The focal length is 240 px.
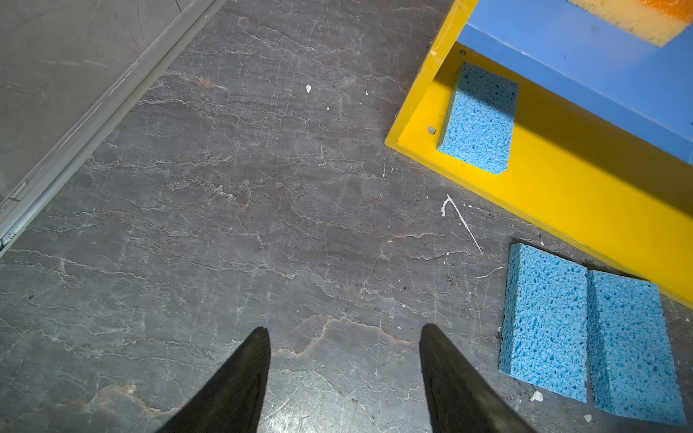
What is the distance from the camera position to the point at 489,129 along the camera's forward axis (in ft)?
0.904

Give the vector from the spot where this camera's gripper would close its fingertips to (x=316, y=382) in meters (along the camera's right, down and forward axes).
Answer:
(-0.025, 0.092, 0.115)

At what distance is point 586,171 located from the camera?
293mm

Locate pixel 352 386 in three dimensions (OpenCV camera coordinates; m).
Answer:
(0.005, 0.148, 0.211)

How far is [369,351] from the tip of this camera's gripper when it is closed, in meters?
0.148

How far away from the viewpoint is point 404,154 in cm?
27.9

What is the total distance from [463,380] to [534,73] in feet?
0.543

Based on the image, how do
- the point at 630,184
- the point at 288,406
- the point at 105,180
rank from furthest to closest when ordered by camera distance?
the point at 630,184
the point at 105,180
the point at 288,406

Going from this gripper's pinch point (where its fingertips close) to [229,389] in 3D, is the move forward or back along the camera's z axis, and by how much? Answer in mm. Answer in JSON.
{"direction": "back", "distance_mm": 29}

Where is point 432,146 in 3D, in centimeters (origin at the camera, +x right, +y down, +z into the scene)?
(9.8, -6.3, 27.6)

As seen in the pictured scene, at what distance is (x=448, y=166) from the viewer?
0.271m

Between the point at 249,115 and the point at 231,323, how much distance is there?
20.0cm

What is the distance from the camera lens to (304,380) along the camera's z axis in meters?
0.208

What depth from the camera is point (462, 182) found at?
0.273 m

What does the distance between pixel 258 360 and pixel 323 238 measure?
0.160m

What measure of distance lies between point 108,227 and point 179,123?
0.375 ft

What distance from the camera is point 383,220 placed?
25.7cm

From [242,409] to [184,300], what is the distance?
0.177m

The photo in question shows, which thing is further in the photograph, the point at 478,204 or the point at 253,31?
the point at 253,31

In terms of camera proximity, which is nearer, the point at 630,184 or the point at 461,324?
the point at 461,324

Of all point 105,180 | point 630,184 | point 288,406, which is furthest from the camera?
point 630,184

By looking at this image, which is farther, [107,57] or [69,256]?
[107,57]

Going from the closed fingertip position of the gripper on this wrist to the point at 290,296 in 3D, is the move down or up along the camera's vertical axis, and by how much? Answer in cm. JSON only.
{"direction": "down", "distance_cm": 2.8}

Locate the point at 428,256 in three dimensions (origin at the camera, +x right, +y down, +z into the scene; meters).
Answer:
(0.086, 0.049, 0.253)

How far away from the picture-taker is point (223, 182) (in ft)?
0.812

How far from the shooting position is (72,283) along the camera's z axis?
8.16 inches

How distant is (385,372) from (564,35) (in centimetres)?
26.8
